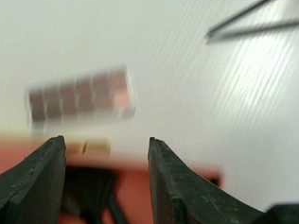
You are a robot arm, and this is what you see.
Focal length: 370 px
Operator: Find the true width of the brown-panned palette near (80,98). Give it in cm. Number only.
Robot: 5.0
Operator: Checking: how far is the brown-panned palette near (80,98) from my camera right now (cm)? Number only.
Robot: 42.6
